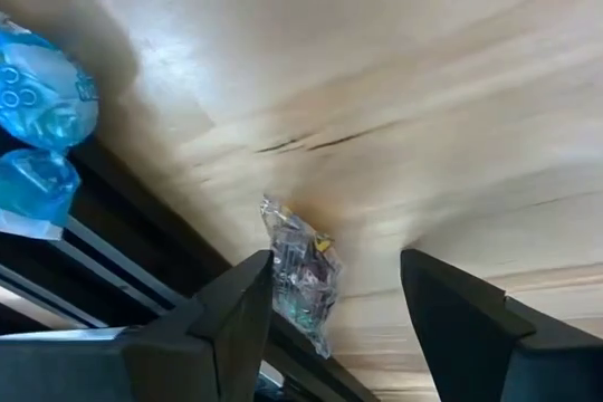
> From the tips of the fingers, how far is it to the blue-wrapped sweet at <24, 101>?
The gap is 8.6 centimeters.
